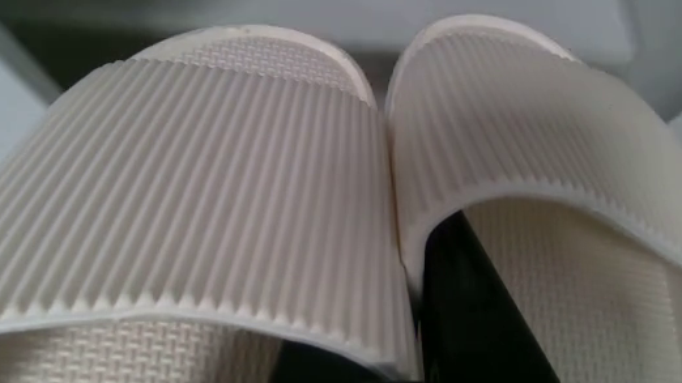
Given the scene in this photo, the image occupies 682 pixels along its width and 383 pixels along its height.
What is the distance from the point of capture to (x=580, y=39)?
235mm

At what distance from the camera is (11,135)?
0.179 metres

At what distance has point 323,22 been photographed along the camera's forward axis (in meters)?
0.245

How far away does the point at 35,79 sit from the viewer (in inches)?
6.44

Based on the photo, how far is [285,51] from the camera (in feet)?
0.484

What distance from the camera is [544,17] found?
9.65 inches

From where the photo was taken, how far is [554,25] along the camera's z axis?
0.243 m

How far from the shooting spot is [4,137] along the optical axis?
7.12 inches
